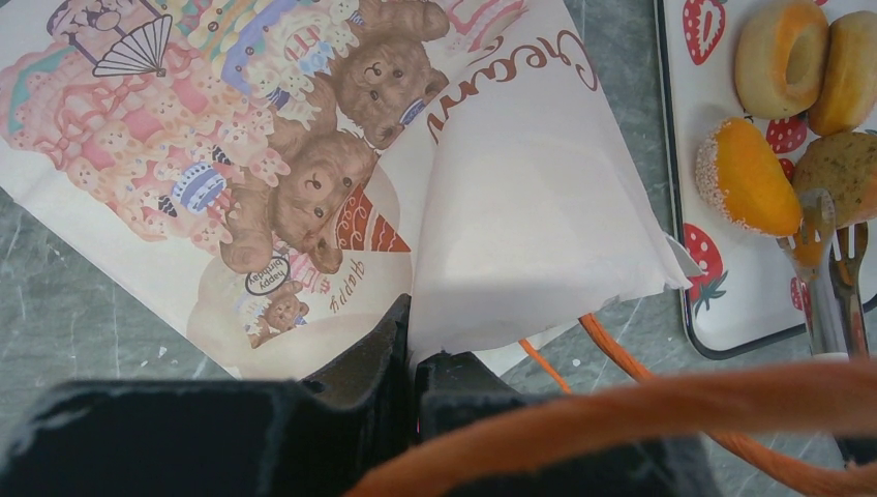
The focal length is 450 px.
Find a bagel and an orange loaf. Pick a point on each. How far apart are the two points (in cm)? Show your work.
Bagel: pixel (784, 36), depth: about 35.5 cm
Orange loaf: pixel (744, 186), depth: about 34.4 cm
Gap in the image plane: about 12.9 cm
Depth gap = 35.5 - 34.4 = 1.1 cm
Straight-line distance = sqrt(gap in the image plane^2 + depth gap^2) = sqrt(12.9^2 + 1.1^2) = 12.9 cm
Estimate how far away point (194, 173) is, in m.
0.27
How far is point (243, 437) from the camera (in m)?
0.03
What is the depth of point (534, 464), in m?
0.03
